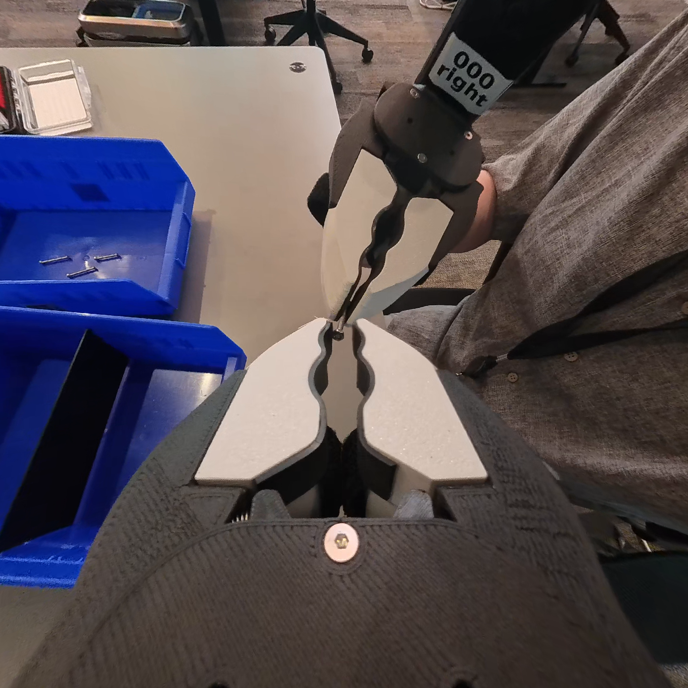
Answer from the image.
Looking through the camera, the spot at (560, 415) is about 0.292 m away.
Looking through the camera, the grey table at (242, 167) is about 0.498 m away.
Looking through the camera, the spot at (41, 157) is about 0.375 m away.
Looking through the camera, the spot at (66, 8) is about 1.799 m away.
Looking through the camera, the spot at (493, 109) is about 1.737 m away.
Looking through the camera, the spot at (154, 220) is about 0.445 m away.
